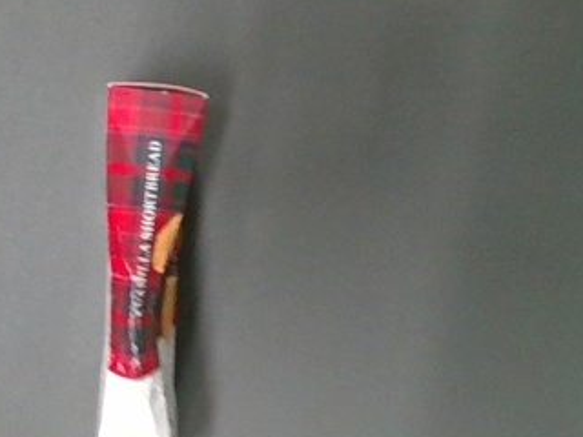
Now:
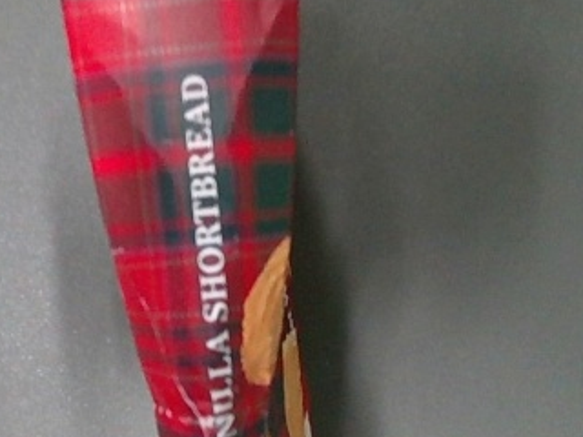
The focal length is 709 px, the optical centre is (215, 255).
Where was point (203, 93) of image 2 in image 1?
[158, 149]
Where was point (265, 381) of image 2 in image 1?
[160, 271]
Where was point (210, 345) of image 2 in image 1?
[141, 247]
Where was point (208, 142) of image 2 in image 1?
[156, 168]
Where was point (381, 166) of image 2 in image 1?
[240, 195]
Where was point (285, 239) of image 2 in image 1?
[179, 214]
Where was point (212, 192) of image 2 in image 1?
[154, 188]
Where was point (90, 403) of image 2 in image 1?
[49, 298]
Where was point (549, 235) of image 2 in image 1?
[325, 251]
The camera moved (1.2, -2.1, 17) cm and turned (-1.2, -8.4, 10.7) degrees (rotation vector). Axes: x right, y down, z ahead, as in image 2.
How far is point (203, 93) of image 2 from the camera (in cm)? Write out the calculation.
In image 1: (158, 149)
Lens distortion: small
Corrected for the turn = (158, 149) rotated by (1.2, 8.4, -10.7) degrees = (241, 137)
Disparity in y = 137 - 93 = 44 px
Pixels from centre = 137 - 255 = -118 px
Depth = (focal length · move down - pixels from centre · move ahead) / disparity = (709 · (-2.1) - (-118) · 17) / 44 = (-1488.9 - (-2006)) / 44 = 517.1 / 44 = 11.8 cm
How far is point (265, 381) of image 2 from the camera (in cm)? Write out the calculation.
In image 1: (160, 271)
Lens distortion: small
Corrected for the turn = (160, 271) rotated by (1.2, 8.4, -10.7) degrees = (266, 256)
Disparity in y = 256 - 381 = -125 px
Pixels from centre = 256 - 255 = 1 px
Depth = (focal length · move down - pixels from centre · move ahead) / disparity = (709 · (-2.1) - 1 · 17) / (-125) = (-1488.9 - 17) / (-125) = -1505.9 / (-125) = 12.0 cm
